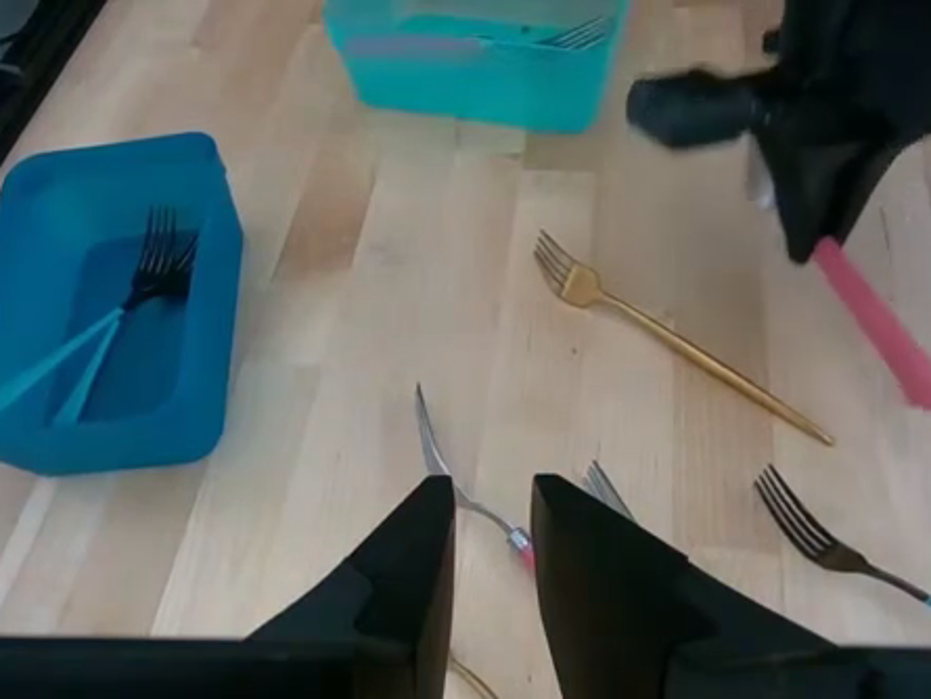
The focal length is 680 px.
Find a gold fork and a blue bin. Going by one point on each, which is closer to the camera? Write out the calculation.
Gold fork: pixel (576, 283), depth ≈ 37.6 cm
Blue bin: pixel (78, 197), depth ≈ 41.6 cm
Compare the depths: 37.6 < 41.6
Closer to the camera: gold fork
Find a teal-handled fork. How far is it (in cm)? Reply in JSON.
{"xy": [812, 540], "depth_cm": 30.0}
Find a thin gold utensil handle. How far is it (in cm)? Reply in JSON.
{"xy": [674, 342], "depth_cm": 35.7}
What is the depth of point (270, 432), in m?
0.36
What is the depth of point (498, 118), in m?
0.45
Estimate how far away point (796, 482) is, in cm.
31.8
